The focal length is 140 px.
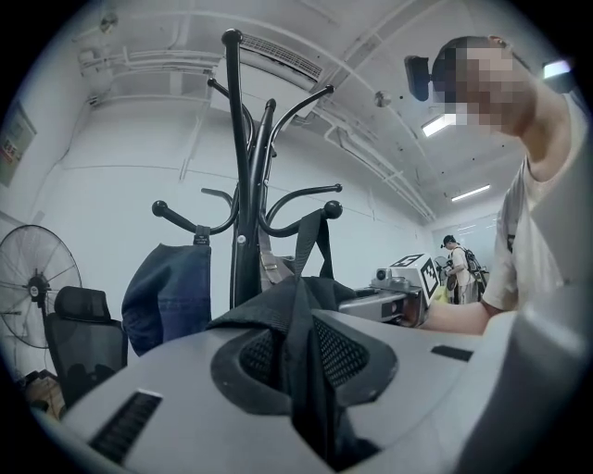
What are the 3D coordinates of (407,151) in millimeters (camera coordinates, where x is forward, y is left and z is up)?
(2429, -2509, 2031)

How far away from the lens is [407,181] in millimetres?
2129

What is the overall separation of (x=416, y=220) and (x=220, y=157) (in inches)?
201.01

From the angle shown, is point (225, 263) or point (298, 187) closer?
point (225, 263)

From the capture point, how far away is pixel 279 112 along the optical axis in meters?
1.162

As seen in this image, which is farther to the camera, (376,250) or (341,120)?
(376,250)

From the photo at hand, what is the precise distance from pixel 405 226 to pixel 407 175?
4.445ft

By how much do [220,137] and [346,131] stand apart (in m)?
1.421

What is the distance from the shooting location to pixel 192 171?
96.7cm

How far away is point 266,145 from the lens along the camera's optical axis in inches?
8.79

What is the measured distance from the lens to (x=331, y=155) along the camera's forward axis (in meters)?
1.918

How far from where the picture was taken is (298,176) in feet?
4.970

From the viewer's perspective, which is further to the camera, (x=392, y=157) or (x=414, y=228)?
(x=414, y=228)

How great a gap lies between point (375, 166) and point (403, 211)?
2.090m

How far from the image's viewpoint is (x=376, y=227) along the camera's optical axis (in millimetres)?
2247

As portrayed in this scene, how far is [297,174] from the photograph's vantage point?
59.65 inches

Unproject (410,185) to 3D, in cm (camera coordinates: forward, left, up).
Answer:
(225.7, -225.0, 107.3)
